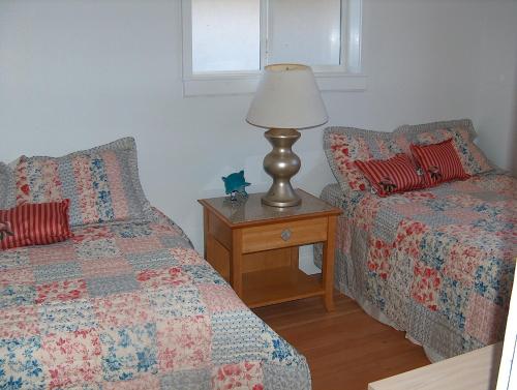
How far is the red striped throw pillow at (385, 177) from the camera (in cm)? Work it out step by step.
Endpoints: (355, 161), (423, 186)
Physical span ≈ 38.3 cm
Apparent span = √((423 - 355)² + (186 - 161)²) = 72 px
Focal length ≈ 610 px
Depth = focal length × physical span / apparent span = 610 × 38.3 / 72 = 324.5 cm
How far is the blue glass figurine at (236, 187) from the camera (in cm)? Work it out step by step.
Endpoints: (234, 172), (243, 197)
Physical span ≈ 13.6 cm
Apparent span = √((243 - 234)² + (197 - 172)²) = 27 px
Depth = focal length × physical span / apparent span = 610 × 13.6 / 27 = 307.3 cm
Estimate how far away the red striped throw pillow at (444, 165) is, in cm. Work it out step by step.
Endpoints: (411, 146), (468, 177)
Physical span ≈ 36.2 cm
Apparent span = √((468 - 411)² + (177 - 146)²) = 65 px
Depth = focal length × physical span / apparent span = 610 × 36.2 / 65 = 339.7 cm
